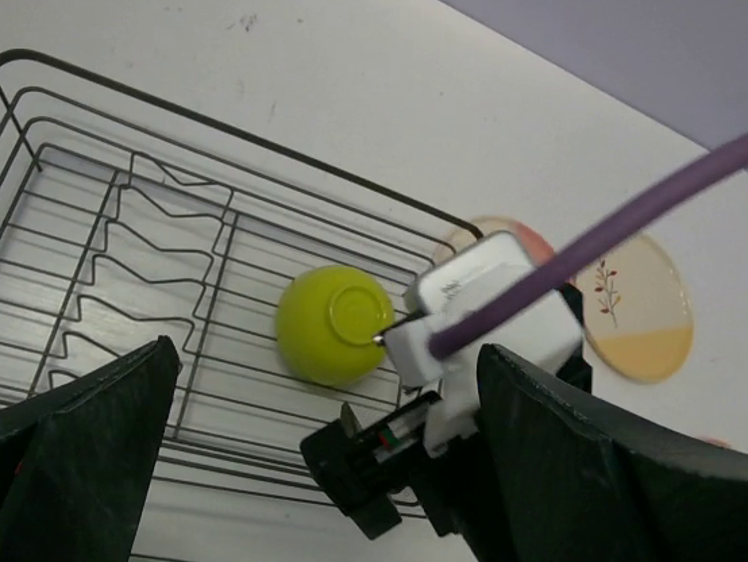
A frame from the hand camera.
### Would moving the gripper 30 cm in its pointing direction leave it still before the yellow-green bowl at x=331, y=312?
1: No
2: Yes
1

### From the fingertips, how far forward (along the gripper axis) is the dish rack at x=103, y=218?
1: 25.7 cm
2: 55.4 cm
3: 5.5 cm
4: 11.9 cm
1

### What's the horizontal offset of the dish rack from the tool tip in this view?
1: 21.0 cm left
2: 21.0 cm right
1

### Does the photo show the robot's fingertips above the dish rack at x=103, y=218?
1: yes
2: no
2

